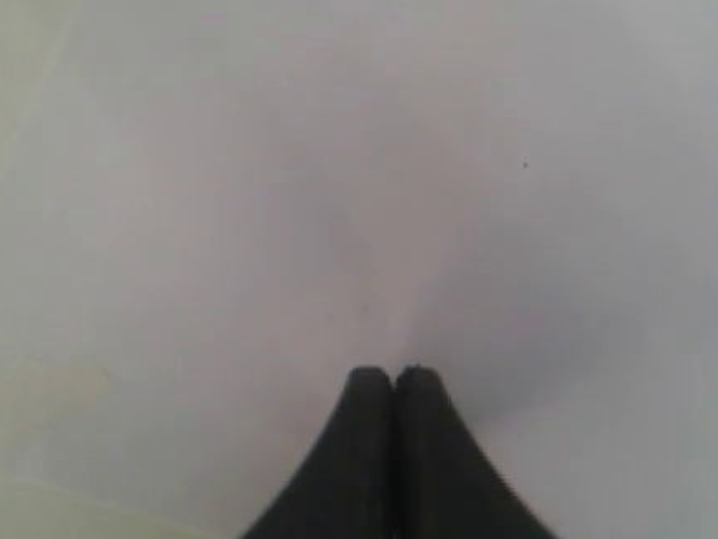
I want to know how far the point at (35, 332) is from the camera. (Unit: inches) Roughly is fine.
5 inches.
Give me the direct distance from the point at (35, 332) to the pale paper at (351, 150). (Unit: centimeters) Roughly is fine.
6 centimeters.
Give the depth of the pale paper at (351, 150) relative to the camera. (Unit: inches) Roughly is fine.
5 inches.
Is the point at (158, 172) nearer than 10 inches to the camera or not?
Yes.
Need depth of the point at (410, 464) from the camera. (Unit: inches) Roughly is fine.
4 inches.
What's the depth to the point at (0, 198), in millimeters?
124 millimeters.
